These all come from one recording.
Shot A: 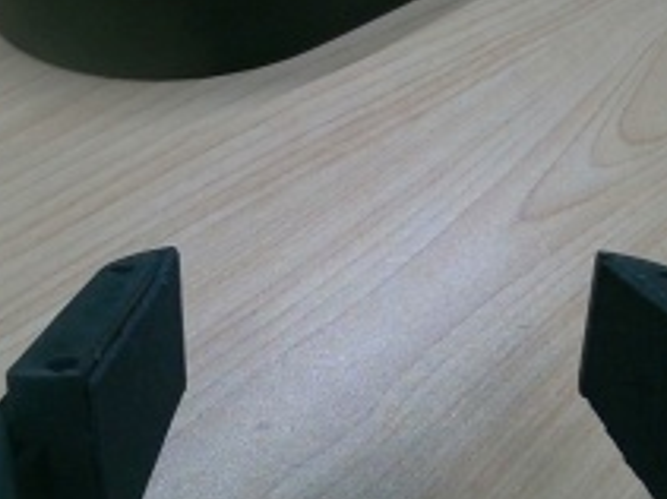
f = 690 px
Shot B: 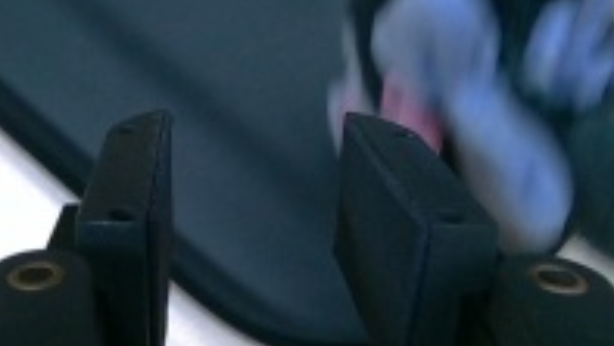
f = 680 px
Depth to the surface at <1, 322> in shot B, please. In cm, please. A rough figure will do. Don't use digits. six centimetres
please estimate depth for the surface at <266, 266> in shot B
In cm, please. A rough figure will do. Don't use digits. twenty-six centimetres
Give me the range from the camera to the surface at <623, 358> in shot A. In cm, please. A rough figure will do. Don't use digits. nine centimetres
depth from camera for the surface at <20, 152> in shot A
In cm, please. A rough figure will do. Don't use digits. nineteen centimetres
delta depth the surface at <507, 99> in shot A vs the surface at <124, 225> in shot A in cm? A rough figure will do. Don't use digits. three centimetres
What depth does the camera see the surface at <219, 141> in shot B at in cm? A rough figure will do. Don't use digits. twenty-six centimetres
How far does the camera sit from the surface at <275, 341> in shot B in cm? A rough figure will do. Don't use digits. twenty-six centimetres
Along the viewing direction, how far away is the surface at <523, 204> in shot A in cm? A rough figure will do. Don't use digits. eighteen centimetres
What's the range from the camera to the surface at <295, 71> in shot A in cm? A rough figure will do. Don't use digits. twenty-two centimetres
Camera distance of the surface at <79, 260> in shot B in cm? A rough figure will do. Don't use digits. seven centimetres
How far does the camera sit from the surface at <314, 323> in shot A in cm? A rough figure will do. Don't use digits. fifteen centimetres
